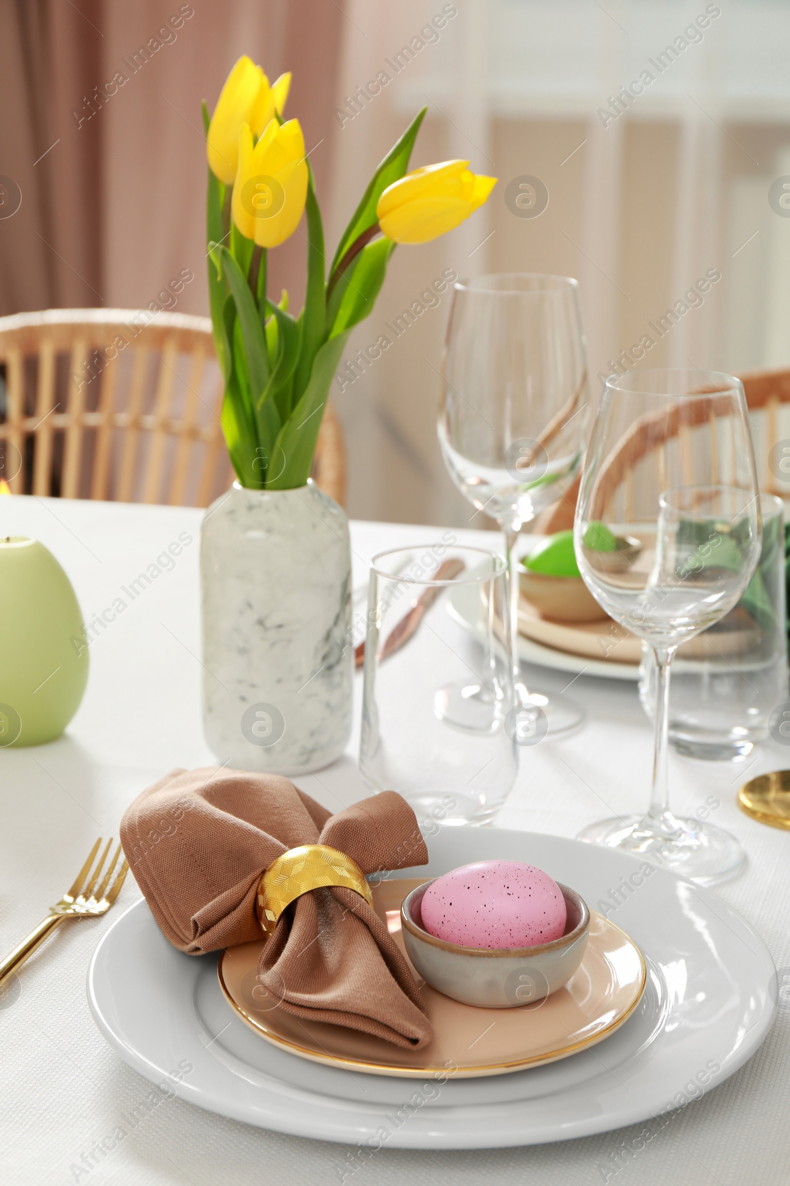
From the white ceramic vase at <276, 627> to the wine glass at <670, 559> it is 8.8 inches.
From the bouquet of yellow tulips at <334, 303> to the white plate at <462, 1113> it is 17.4 inches.
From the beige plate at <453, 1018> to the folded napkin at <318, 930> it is 2.5 inches.
